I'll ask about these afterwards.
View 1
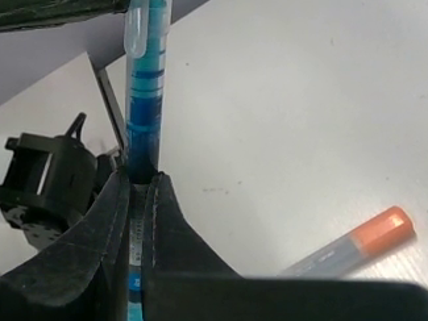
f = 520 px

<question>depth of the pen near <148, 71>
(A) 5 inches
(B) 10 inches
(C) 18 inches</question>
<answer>A</answer>
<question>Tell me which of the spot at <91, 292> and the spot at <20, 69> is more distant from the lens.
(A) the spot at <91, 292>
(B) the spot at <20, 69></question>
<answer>B</answer>
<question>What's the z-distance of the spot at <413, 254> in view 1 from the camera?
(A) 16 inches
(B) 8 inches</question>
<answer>A</answer>
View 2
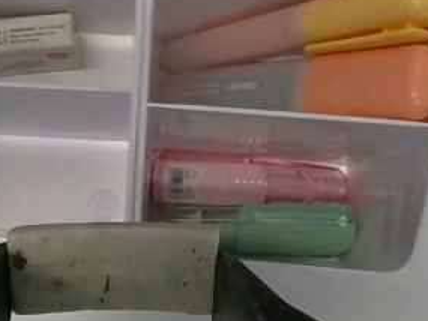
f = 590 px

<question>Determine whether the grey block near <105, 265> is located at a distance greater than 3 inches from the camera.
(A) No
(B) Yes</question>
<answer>B</answer>
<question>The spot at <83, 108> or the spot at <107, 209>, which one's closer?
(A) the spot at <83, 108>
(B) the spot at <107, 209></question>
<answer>A</answer>
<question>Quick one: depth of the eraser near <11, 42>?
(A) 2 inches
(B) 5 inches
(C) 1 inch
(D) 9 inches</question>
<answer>D</answer>
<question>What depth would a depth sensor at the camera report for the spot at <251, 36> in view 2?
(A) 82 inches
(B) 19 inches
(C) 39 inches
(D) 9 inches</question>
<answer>D</answer>
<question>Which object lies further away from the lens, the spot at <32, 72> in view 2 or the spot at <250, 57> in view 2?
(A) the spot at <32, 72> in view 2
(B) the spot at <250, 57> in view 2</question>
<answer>A</answer>
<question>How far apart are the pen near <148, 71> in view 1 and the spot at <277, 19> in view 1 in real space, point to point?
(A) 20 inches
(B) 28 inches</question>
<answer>A</answer>
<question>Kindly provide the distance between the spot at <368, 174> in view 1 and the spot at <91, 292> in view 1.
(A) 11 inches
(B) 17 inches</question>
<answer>B</answer>
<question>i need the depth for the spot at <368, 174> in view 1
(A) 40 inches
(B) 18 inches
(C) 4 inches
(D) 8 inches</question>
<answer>B</answer>
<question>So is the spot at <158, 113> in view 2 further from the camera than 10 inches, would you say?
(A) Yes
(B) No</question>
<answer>B</answer>
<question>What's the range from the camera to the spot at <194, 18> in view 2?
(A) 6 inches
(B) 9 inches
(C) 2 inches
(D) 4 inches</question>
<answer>B</answer>
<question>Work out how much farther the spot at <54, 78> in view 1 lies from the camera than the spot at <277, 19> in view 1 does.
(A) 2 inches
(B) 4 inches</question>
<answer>B</answer>
